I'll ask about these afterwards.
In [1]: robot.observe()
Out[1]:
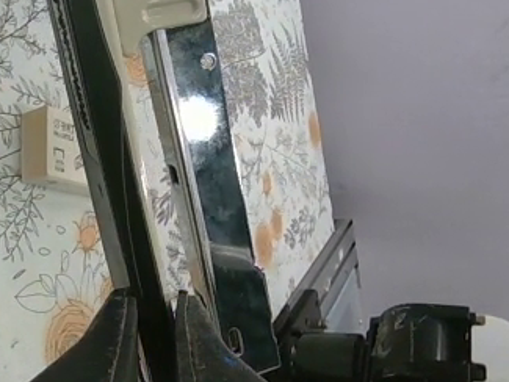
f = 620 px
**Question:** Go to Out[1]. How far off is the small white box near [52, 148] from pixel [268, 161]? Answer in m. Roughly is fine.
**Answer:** approximately 0.31 m

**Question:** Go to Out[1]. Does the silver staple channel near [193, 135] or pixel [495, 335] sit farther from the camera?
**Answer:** pixel [495, 335]

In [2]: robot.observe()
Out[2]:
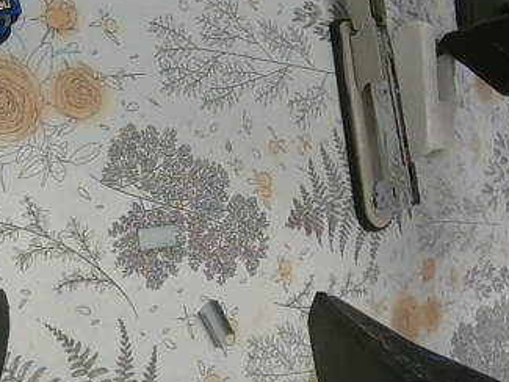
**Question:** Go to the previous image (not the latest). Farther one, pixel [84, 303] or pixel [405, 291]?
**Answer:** pixel [405, 291]

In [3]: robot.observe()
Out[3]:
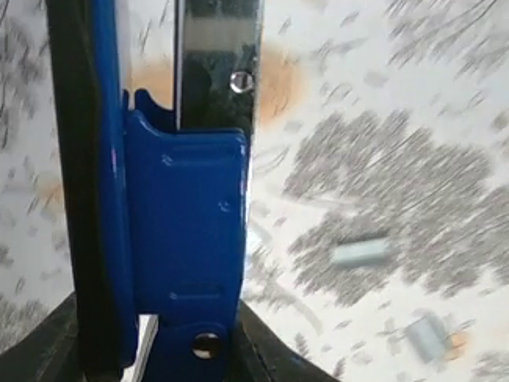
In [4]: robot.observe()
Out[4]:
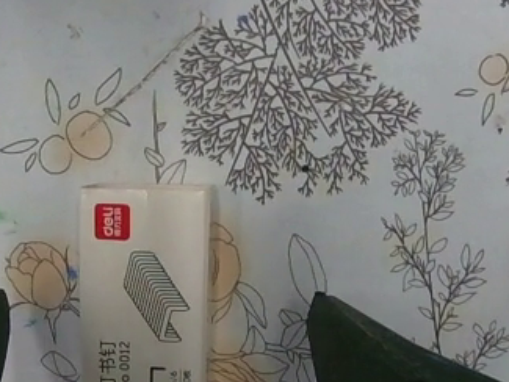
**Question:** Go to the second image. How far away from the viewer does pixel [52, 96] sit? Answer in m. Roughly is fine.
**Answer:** approximately 0.30 m

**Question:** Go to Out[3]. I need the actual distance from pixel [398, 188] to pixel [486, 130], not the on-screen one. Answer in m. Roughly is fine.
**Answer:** approximately 0.04 m

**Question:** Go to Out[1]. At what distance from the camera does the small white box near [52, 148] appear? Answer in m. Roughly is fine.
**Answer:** approximately 0.25 m

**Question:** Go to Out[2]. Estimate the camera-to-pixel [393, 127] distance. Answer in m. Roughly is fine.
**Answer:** approximately 0.46 m

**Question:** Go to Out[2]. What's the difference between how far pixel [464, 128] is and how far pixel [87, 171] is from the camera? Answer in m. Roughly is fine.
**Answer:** approximately 0.30 m

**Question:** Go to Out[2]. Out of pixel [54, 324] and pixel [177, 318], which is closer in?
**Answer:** pixel [54, 324]

